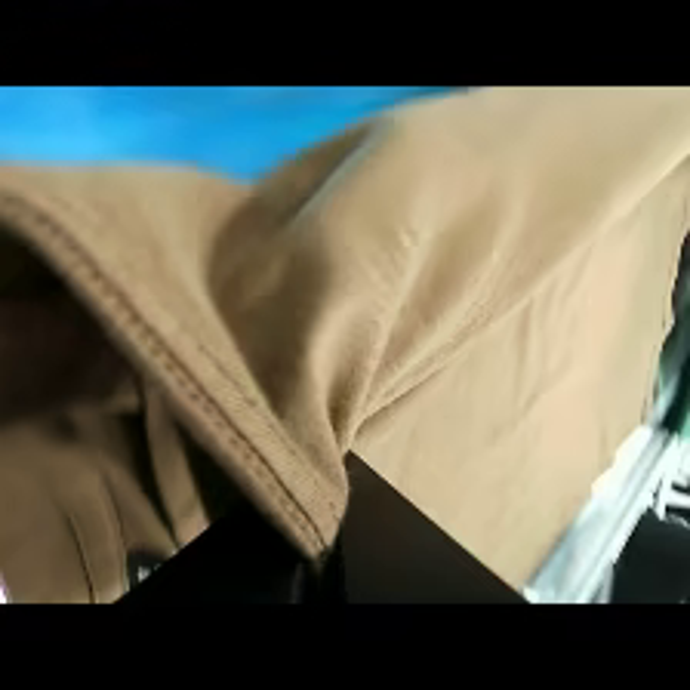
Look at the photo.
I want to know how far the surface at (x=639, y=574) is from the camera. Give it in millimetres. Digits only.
763
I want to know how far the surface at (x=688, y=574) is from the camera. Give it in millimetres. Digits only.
732
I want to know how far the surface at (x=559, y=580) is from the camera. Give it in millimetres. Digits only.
676
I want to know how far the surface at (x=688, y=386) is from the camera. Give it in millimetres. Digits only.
880
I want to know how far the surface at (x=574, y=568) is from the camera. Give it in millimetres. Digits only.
705
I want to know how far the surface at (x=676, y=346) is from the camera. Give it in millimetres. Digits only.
794
